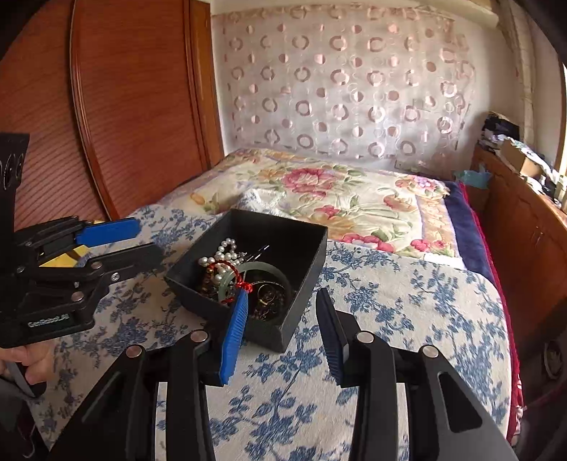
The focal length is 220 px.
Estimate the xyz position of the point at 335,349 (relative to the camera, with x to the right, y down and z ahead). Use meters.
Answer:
(0.019, 0.043, 0.071)

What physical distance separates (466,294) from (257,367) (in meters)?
0.27

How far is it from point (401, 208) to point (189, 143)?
46.73 inches

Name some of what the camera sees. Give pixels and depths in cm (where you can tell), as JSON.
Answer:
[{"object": "black open box", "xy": [304, 263]}, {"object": "red cord", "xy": [243, 285]}, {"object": "pale green bangle", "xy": [268, 267]}, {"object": "tangled pearl strand", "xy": [224, 248]}, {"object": "blue-flowered cloth", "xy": [391, 303], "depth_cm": 21.8}, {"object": "floral quilt", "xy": [318, 191], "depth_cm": 103.1}]

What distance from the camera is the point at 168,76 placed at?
0.85m

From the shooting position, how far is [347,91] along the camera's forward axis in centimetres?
156.8

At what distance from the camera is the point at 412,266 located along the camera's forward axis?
0.836ft

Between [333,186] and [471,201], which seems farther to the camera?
[471,201]

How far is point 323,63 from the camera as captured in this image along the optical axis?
58.25 inches

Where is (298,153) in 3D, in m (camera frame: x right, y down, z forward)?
(0.148, -0.749, 2.075)

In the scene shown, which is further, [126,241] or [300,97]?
[300,97]

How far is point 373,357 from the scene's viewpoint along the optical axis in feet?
0.20

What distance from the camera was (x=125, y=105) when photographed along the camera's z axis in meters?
0.69

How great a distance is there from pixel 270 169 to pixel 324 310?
1.23 m

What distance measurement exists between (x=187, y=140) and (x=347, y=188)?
0.93 metres

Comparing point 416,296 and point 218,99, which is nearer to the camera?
point 416,296

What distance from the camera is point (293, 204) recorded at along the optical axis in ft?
3.09

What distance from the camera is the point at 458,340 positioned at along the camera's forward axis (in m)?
0.16
